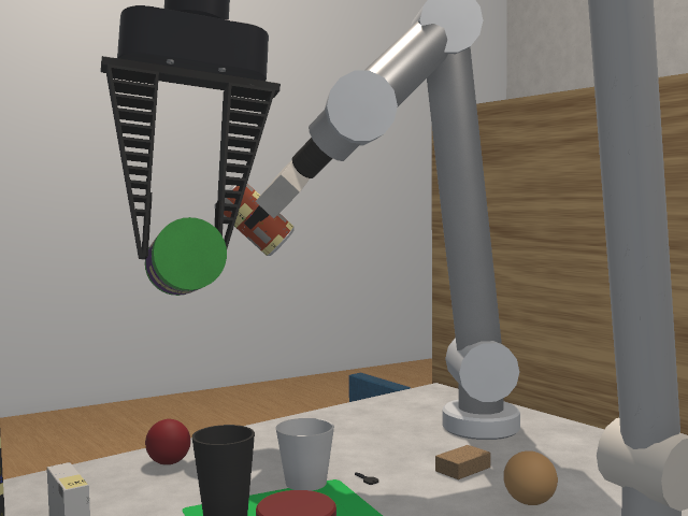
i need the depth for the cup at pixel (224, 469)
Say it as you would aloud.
Eighty-seven centimetres

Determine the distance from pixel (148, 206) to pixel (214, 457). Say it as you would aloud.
Forty-eight centimetres

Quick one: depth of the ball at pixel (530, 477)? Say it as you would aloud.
Ninety-one centimetres

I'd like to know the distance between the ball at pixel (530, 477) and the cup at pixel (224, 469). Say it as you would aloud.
Thirty-eight centimetres

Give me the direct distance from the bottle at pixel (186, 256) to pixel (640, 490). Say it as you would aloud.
Fifty-one centimetres

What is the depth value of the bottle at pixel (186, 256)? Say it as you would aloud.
Forty-four centimetres

